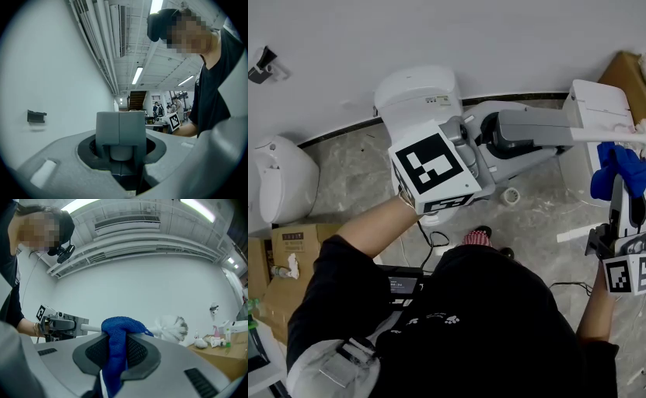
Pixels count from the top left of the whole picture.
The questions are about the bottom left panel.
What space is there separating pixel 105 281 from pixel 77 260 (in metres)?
0.953

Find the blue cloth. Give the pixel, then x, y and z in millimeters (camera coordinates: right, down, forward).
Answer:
(118,329), at (-8, 44, 87)

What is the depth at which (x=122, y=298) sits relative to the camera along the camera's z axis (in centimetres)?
103.8

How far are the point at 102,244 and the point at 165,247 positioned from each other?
1581mm

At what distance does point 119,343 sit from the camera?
83 millimetres

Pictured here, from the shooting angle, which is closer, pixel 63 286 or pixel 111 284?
pixel 111 284

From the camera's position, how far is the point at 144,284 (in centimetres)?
108.7

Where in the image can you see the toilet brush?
[174,327]

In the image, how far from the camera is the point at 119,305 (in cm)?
99.5

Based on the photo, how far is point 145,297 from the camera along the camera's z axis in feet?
3.267

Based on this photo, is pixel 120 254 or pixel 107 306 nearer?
pixel 107 306

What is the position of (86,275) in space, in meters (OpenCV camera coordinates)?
(-0.919, -0.590, 1.415)

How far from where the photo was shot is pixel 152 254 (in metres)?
1.403

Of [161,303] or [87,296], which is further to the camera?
[87,296]

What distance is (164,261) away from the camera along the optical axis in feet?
4.186

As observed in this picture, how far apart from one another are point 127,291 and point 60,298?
1773 mm

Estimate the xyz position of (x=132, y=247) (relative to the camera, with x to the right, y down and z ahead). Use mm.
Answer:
(209, -1140, 1260)

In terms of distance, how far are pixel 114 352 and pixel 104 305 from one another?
3.267 ft

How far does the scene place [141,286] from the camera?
1081 mm
